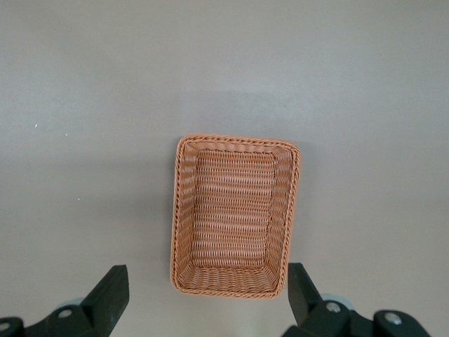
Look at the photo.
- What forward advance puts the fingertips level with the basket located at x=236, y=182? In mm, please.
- 434 mm.
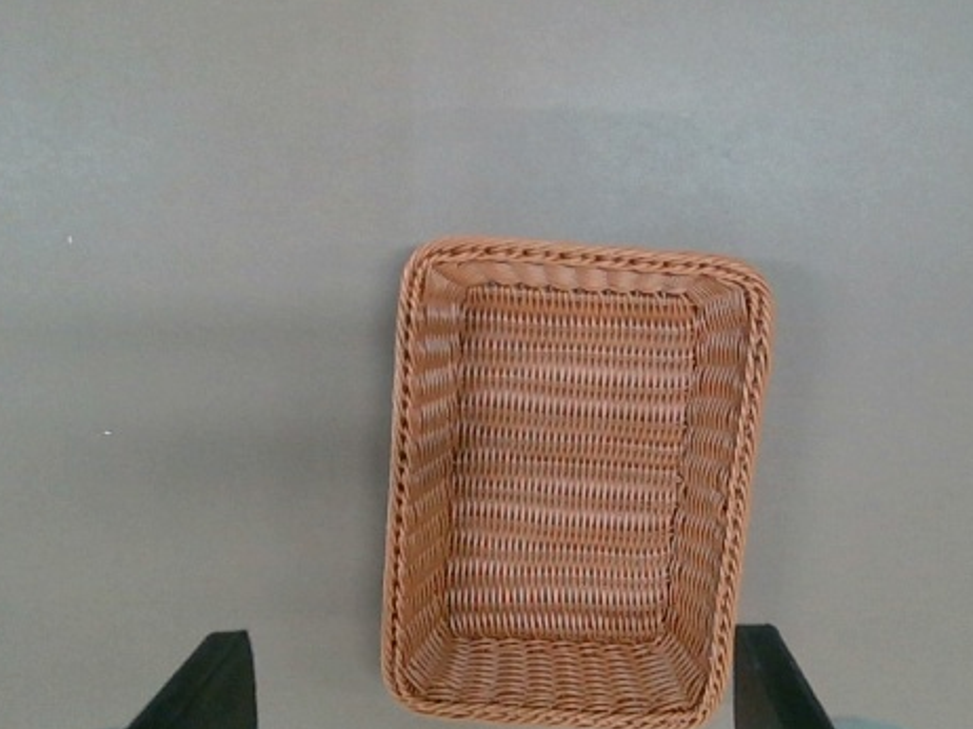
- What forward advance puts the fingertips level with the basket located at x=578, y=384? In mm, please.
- 434 mm.
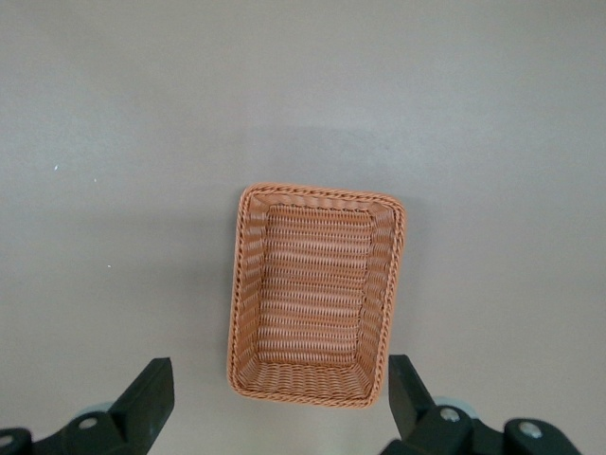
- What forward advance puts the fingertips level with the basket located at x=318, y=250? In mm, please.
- 434 mm.
